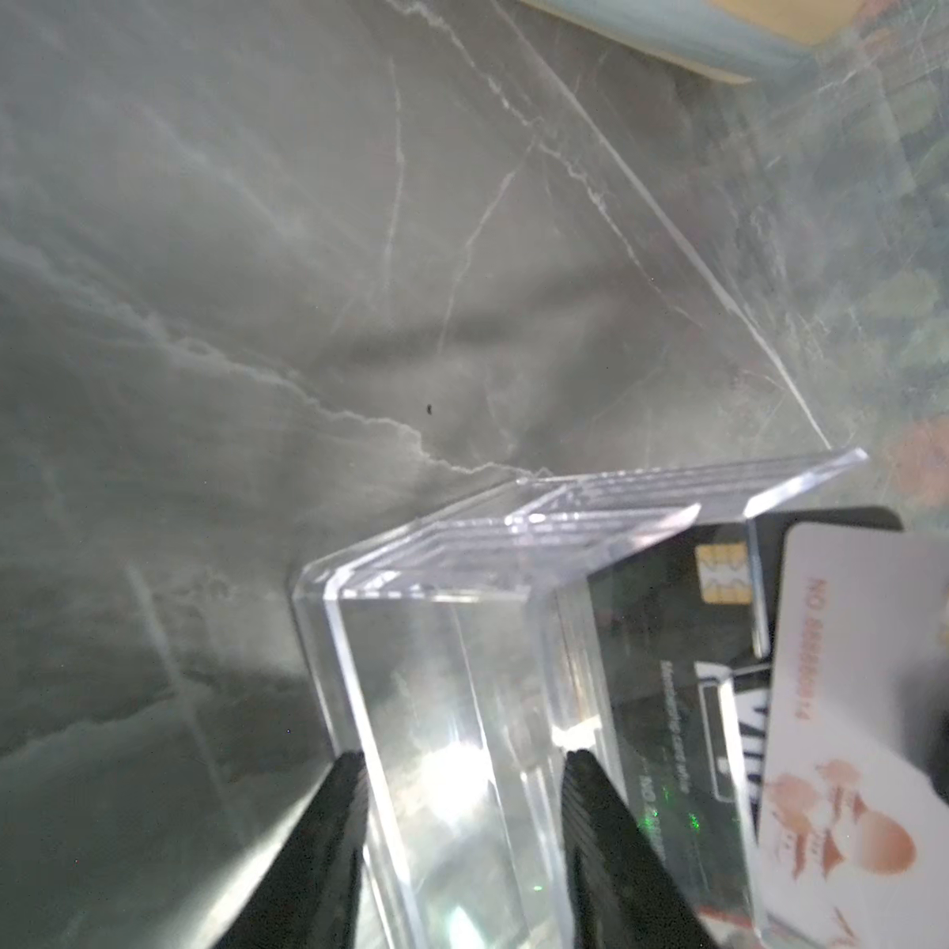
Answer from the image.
[request] Suppose the pale pinkish-white credit card at (889,698) is pushed on its left side, camera view. Does it slide toward the black credit card at (665,657)?
[reply] no
[request] Which way does the pale pinkish-white credit card at (889,698) travel if it's shoved inward, toward the photo's middle, right or left?
[reply] left
[request] If the photo were rotated 180 degrees, which side would the black credit card at (665,657) end up on, left or right?
[reply] left
